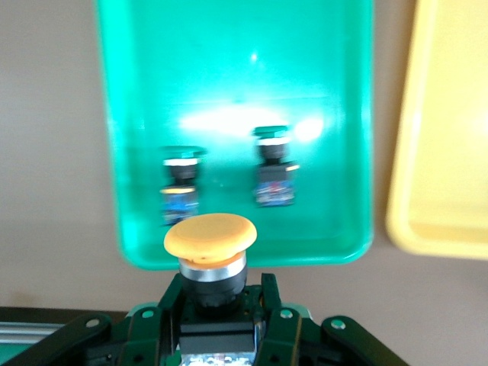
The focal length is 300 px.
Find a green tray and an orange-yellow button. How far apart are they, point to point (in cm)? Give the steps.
Green tray: pixel (200, 72), depth ≈ 29.6 cm
Orange-yellow button: pixel (203, 239), depth ≈ 12.3 cm
Difference in the image plane ≈ 13.8 cm
Depth difference = 29.6 - 12.3 = 17.3 cm
Straight-line distance = √(difference in the image plane² + depth difference²) = √(13.8² + 17.3²) = 22.1 cm
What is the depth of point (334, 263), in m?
0.298
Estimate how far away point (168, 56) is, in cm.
29.4
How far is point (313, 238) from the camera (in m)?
0.316
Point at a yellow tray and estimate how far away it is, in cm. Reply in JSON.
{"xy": [438, 205], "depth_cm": 30.7}
